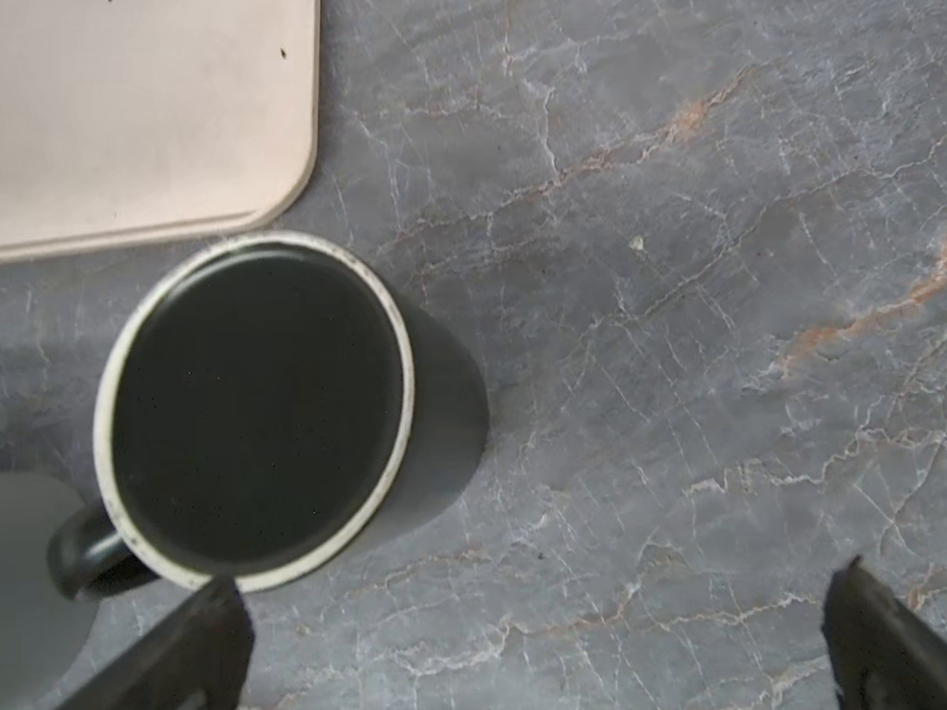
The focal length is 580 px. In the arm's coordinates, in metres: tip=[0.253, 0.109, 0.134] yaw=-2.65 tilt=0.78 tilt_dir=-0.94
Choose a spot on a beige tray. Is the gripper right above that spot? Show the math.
Beige tray: at (50, 76)
Where the gripper would land: (576, 533)
Offset right in the image ≈ -0.251 m
Offset up in the image ≈ 0.194 m
Image right, in the arm's axes = (cos(yaw), sin(yaw)) = (cos(-2.65), sin(-2.65)) = (-0.882, -0.472)
Image up, in the arm's axes = (-sin(yaw), cos(yaw)) = (0.472, -0.882)
Move = offset right × image right + offset up × image up = -0.251 × (-0.882, -0.472) + 0.194 × (0.472, -0.882) = (0.313, -0.053) m
New position = tip + move = (0.253, 0.109) + (0.313, -0.053) = (0.566, 0.056) m
Distance to move = √(0.313² + (-0.053)²) = 0.317 m
Lined up (within 0.02 m)? 0.317 ≥ 0.02, so no
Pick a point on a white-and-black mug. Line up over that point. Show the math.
White-and-black mug: at (291, 414)
Where the gripper would land: (576, 533)
Offset right in the image ≈ -0.062 m
Offset up in the image ≈ 0.033 m
Image right, in the arm's axes = (cos(yaw), sin(yaw)) = (cos(-2.65), sin(-2.65)) = (-0.882, -0.472)
Image up, in the arm's axes = (-sin(yaw), cos(yaw)) = (0.472, -0.882)
Move = offset right × image right + offset up × image up = -0.062 × (-0.882, -0.472) + 0.033 × (0.472, -0.882) = (0.070, 0.000) m
New position = tip + move = (0.253, 0.109) + (0.070, 0.000) = (0.323, 0.109) m
Distance to move = √(0.070² + 0.000²) = 0.070 m
Lined up before moving (within 0.02 m)? 0.070 ≥ 0.02, so no
